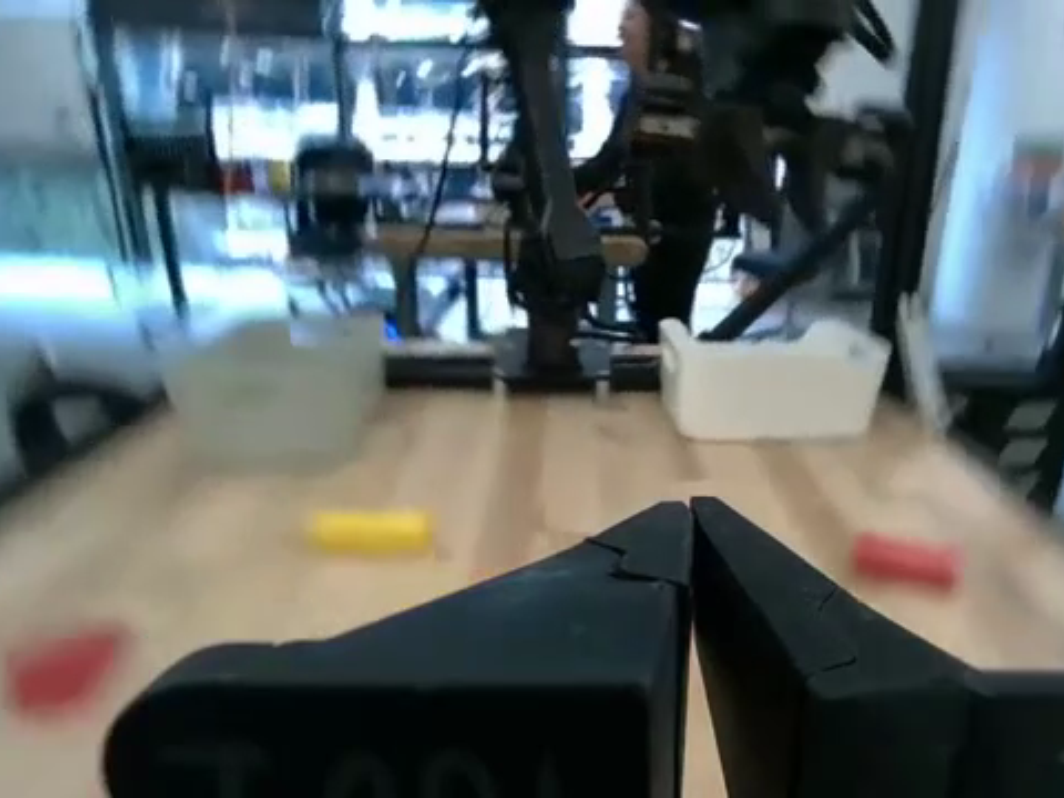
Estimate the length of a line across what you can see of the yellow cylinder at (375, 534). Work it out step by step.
Real size: about 7.6 cm
Endpoints: (309, 534), (431, 534)
Size in the image = 431 - 309 = 122 px
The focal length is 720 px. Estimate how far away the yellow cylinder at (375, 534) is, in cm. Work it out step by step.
Depth = focal length * real size / size in the image = 720 * 7.6 / 122 = 44.9 cm
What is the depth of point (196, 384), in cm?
53.4
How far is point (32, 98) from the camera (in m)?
3.614
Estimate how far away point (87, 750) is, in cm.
29.9
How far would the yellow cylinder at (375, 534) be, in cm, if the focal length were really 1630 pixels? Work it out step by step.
Depth = focal length * real size / size in the image = 1630 * 7.6 / 122 = 101.5 cm
